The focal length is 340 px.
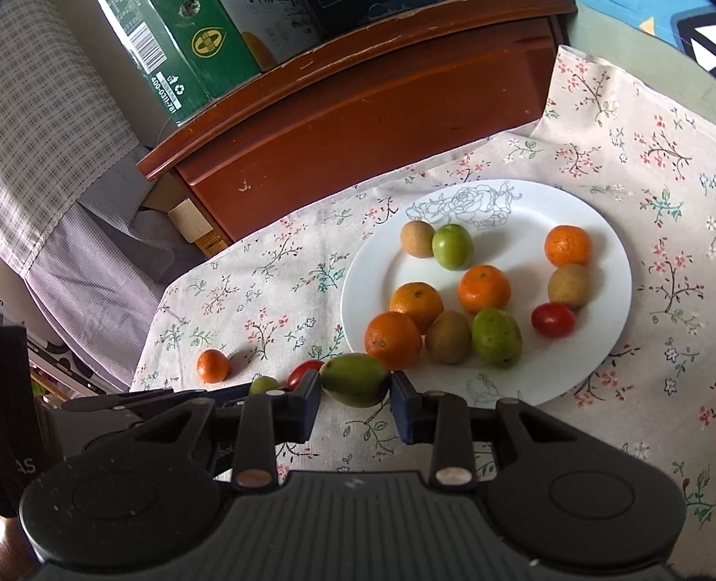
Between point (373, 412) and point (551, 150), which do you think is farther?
point (551, 150)

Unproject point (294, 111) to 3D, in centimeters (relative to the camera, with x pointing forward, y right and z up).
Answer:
(29.4, -6.1, 17.4)

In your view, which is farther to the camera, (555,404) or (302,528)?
(555,404)

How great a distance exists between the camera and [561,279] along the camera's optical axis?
17.1 centimetres

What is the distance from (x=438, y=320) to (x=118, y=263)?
20.88 inches

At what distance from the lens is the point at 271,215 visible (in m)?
0.38

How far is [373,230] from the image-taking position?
316 mm

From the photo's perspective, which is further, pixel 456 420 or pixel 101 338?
pixel 101 338

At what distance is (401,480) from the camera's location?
0.06m

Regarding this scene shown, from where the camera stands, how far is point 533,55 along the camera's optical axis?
247 millimetres

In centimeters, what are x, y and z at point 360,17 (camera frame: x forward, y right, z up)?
(40.5, 0.5, 42.9)

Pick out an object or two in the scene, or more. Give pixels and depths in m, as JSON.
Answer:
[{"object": "larger oval green fruit", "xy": [355, 377], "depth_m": 0.137}, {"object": "white plate", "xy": [604, 320], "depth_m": 0.157}, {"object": "green carton", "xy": [175, 46], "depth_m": 0.223}]

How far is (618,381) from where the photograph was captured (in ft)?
0.46

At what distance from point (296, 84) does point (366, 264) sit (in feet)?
0.58

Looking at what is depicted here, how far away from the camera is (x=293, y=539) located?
1.59 inches

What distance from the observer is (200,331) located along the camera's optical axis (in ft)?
1.11

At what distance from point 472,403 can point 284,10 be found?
0.49 meters

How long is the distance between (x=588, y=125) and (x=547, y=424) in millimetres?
323
